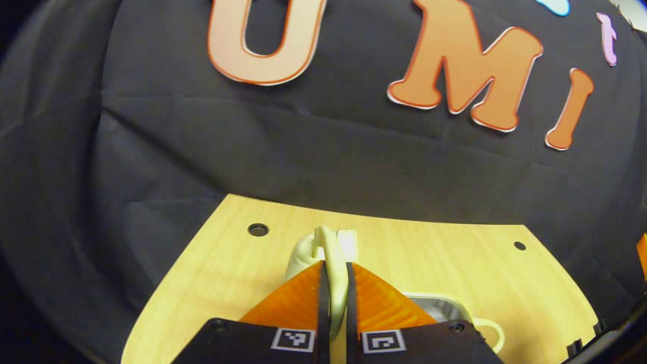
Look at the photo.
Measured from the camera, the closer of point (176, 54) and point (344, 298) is point (344, 298).
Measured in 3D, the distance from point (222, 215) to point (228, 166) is 16.7 cm.
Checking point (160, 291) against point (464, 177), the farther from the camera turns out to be point (464, 177).
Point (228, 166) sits 68.6 cm from the camera.
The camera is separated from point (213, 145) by 64.3 cm.
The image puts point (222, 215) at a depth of 66.3 cm.
